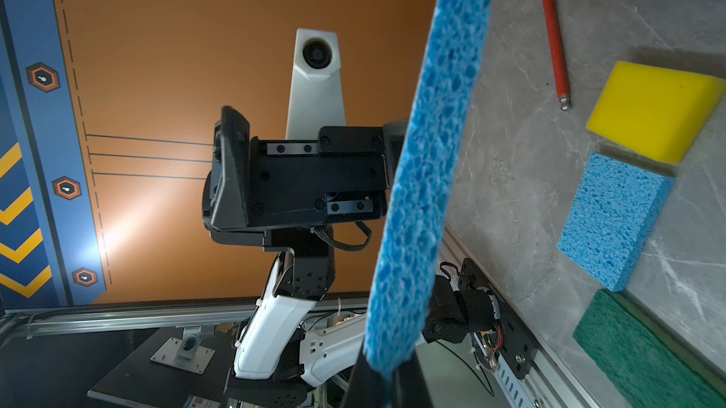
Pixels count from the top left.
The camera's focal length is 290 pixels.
> If a banner gradually covered the image from the top down, which of the dark green sponge located at <680, 398> or the bright yellow sponge located at <655, 107> would be hidden first?
A. the bright yellow sponge B. the dark green sponge
A. the bright yellow sponge
> In a top-to-bottom list of what's in the photo, would the blue sponge located at <621, 195> be placed after the dark green sponge located at <680, 398>?
A. no B. yes
A. no
